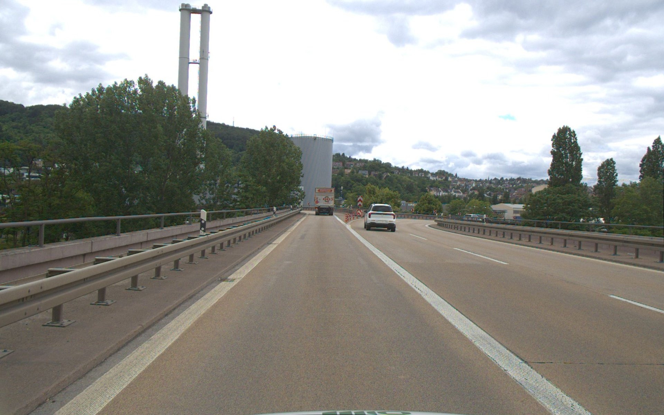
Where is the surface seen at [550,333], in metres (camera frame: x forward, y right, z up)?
(6.98, 2.67, -1.54)

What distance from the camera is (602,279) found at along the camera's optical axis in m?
12.5

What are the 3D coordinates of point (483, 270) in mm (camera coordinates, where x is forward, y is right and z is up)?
(13977, 3667, -1589)

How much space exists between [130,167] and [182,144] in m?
7.65

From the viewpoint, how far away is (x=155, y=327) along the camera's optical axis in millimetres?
6855

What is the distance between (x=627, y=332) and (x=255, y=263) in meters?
9.54

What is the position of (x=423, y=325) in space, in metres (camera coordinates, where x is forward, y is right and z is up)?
(7.41, 1.14, -1.53)

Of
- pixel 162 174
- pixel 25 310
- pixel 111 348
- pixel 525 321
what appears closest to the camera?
pixel 25 310

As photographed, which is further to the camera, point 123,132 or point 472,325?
point 123,132

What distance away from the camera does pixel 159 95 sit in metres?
75.4

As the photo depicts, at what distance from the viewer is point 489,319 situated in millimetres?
7813

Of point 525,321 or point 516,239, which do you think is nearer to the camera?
point 525,321

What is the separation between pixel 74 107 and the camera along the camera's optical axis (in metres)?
77.3

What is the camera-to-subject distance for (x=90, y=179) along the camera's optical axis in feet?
243

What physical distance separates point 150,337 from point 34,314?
1.50m

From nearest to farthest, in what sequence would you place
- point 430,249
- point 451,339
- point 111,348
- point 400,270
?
point 111,348 < point 451,339 < point 400,270 < point 430,249

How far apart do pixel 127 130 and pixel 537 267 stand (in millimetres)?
65224

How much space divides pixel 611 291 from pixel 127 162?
71741mm

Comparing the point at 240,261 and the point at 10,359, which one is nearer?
the point at 10,359

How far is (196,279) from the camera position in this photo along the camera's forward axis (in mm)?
10585

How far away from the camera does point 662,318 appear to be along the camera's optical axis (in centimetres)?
805

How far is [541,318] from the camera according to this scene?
783cm

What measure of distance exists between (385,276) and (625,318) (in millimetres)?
5380
